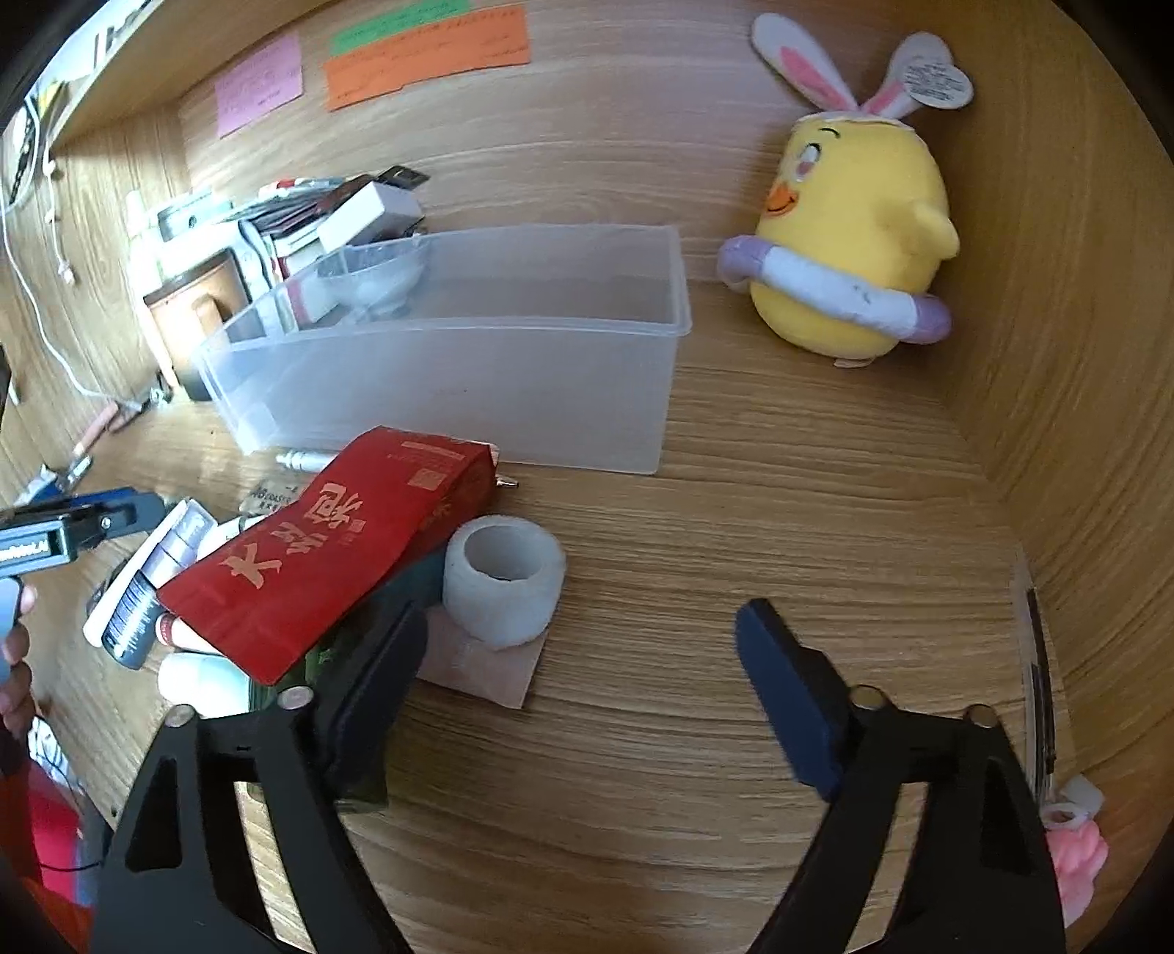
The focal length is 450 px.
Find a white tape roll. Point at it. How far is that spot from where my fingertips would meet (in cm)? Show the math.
Where the fingertips would meet: pixel (583, 612), depth: about 12.9 cm
White tape roll: pixel (503, 564), depth: about 14.9 cm
Ahead = object depth - fingertip depth = 14.9 - 12.9 = 2.0 cm
Right of the fingertips: about -2.6 cm
Down from the fingertips: about -1.1 cm
Straight-line distance = sqrt(ahead^2 + right^2 + down^2) = sqrt(2.0^2 + (-2.6)^2 + (-1.1)^2) = 3.5 cm
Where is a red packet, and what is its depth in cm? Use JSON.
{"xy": [397, 492], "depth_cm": 14.2}
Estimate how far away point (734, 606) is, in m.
0.152
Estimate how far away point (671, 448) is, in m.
0.213
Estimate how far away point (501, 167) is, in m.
0.324
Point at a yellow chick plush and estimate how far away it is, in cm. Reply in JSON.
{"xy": [853, 233], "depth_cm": 18.3}
